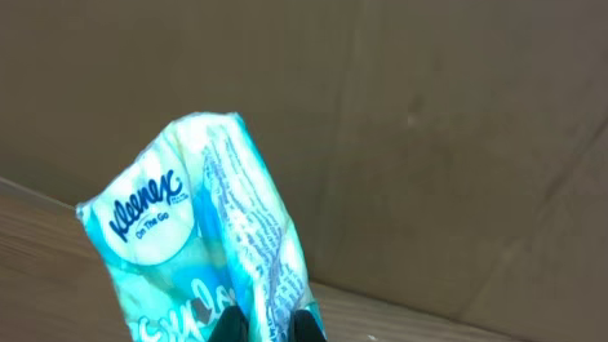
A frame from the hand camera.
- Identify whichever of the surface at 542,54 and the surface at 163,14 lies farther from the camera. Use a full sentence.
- Comparing the surface at 542,54 with the surface at 163,14, the object at greater depth is the surface at 163,14.
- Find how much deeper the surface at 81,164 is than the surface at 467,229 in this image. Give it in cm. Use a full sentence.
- Depth-wise, the surface at 81,164 exceeds the surface at 467,229 by 9.4 cm.
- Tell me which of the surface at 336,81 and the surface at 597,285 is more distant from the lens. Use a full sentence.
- Between the surface at 336,81 and the surface at 597,285, the more distant from the lens is the surface at 597,285.
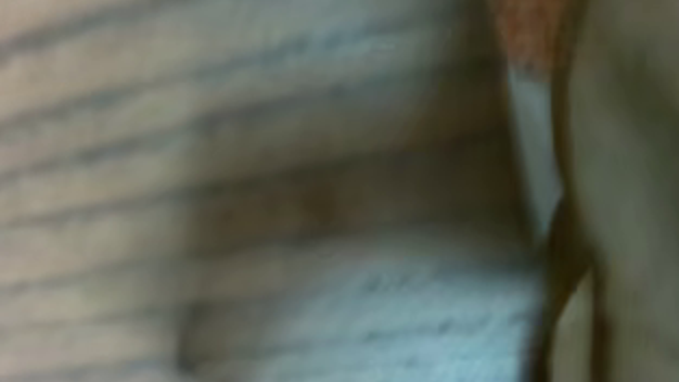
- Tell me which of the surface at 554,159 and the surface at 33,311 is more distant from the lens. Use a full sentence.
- Between the surface at 554,159 and the surface at 33,311, the more distant from the lens is the surface at 33,311.
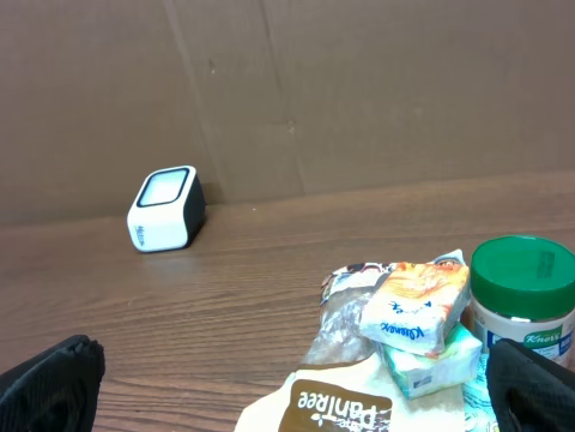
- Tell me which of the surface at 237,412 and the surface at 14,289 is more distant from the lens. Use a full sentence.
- Between the surface at 237,412 and the surface at 14,289, the more distant from the lens is the surface at 14,289.
